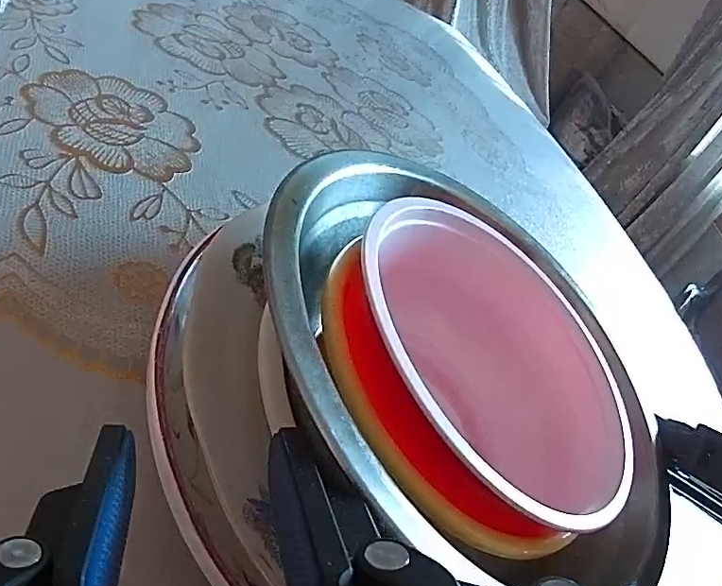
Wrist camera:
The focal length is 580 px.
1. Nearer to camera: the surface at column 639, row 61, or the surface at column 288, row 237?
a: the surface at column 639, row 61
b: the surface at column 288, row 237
b
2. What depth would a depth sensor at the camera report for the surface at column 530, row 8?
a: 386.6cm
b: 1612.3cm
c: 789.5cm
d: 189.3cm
d
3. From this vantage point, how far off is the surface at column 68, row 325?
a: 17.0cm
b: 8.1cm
a
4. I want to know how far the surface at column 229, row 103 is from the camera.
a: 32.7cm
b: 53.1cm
a
